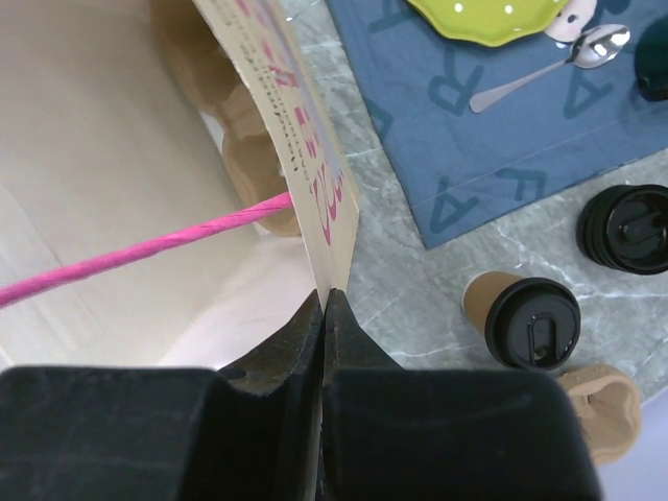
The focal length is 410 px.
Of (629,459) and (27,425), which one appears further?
(629,459)

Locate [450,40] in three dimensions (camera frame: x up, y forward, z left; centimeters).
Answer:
(20.1, 39.3, -10.5)

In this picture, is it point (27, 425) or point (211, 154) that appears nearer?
point (27, 425)

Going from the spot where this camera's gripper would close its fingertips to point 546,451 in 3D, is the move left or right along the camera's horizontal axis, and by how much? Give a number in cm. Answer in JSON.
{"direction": "right", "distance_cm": 2.0}

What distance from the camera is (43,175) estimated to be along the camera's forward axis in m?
0.194

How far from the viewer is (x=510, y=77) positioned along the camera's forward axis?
0.408 meters

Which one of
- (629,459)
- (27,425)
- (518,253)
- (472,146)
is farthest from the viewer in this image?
(629,459)

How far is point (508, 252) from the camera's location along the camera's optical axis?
0.449m

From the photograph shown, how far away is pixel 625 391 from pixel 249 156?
453 mm

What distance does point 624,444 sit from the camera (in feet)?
1.456

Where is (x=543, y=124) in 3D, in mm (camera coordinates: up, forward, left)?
(128, 422, -209)

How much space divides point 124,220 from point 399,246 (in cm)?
27.0

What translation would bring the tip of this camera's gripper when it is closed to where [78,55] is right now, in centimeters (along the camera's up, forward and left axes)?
(12.4, 7.4, 13.9)

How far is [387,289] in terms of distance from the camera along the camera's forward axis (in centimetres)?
43.8

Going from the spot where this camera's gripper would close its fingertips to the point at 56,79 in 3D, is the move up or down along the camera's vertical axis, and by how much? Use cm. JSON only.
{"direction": "up", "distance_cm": 10.5}

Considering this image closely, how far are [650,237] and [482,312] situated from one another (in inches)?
8.05

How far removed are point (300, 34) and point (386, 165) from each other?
0.146 meters

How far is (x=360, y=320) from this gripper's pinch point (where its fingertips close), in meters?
0.298

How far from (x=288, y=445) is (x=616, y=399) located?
513mm

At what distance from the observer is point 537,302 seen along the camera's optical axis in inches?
13.73

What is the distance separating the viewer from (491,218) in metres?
0.435

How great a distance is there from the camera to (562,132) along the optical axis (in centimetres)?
42.6

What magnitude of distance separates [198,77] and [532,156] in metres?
0.332

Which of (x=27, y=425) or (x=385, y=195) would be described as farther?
(x=385, y=195)

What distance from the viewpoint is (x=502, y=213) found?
43.6cm

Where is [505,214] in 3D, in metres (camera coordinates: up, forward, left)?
(0.036, 0.439, -0.176)

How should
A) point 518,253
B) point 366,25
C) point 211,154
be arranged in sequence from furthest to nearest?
point 518,253
point 366,25
point 211,154
